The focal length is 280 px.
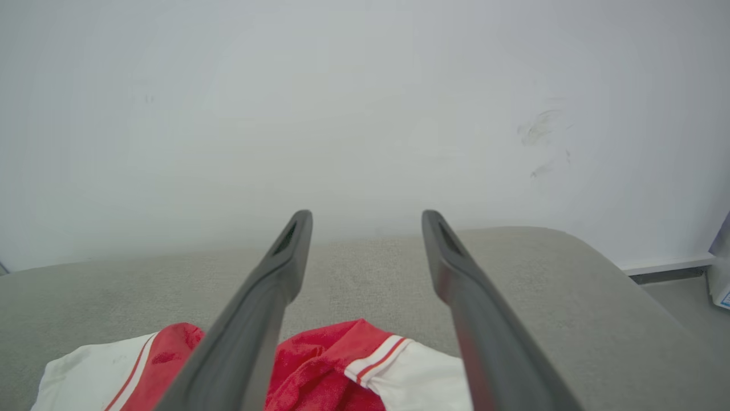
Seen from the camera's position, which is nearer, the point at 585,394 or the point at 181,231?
the point at 585,394

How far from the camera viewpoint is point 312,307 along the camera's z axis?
1.085ft

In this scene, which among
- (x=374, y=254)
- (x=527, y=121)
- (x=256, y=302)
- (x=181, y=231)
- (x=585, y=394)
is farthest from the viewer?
(x=181, y=231)

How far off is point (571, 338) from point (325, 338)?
0.241 m

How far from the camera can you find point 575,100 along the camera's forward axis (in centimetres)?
51.2

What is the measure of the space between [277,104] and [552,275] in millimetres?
512

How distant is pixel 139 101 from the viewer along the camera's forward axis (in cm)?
51.2

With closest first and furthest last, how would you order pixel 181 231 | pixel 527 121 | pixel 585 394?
pixel 585 394 < pixel 527 121 < pixel 181 231

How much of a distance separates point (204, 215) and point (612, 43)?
865 mm

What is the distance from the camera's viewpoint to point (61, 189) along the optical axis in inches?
23.37

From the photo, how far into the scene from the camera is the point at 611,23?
1.499ft

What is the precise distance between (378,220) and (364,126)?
0.685ft

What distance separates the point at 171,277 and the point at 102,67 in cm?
40.9

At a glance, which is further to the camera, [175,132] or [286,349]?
[175,132]

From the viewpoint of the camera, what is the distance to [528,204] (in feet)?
1.987

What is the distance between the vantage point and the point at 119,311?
1.169ft

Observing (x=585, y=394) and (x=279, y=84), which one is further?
(x=279, y=84)

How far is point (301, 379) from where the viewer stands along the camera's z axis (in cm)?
20.7

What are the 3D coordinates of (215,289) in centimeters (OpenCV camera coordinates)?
(-20.2, 11.8, 38.0)

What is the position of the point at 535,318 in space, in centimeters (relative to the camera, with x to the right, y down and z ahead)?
(18.4, 12.3, 29.3)

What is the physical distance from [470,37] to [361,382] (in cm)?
52.5

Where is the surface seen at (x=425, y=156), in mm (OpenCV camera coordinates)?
(125, -94, 559)

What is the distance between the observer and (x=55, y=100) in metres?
0.509
